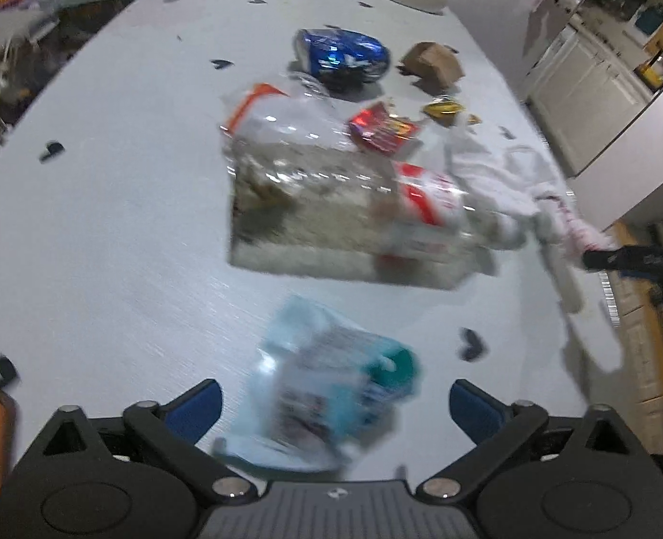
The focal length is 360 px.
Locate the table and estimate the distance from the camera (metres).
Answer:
(113, 218), 0.228 metres

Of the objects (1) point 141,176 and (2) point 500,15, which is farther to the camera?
(2) point 500,15

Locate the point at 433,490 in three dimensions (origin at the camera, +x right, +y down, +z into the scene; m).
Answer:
(0.019, 0.041, 0.056)

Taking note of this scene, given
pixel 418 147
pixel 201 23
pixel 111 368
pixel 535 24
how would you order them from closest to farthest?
pixel 111 368
pixel 418 147
pixel 201 23
pixel 535 24

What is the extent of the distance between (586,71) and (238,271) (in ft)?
8.802

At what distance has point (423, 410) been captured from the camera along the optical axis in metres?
0.223

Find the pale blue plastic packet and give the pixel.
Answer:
(333, 382)

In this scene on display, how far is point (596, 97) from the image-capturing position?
163.0 centimetres

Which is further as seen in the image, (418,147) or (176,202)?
(418,147)

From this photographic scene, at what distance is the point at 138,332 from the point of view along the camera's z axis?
0.197 meters

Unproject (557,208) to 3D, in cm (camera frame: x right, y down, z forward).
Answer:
(23.1, -6.8, 30.9)

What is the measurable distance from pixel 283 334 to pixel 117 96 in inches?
12.03

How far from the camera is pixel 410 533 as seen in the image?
4.5 centimetres

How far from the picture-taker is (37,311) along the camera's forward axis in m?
0.180

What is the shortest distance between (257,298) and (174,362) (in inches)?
2.70

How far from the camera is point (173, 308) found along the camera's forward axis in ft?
0.694

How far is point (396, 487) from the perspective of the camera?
0.058m

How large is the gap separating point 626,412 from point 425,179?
34.4 cm

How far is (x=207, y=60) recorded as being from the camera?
0.351 meters
